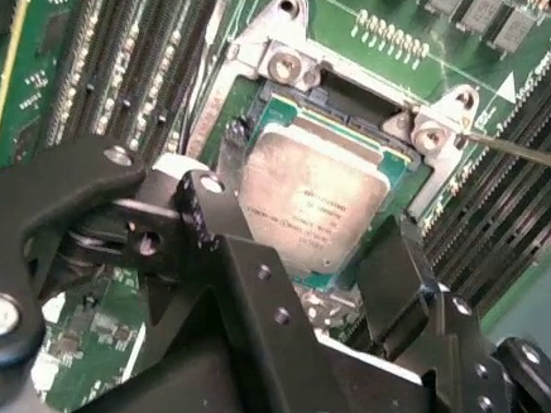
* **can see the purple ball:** No.
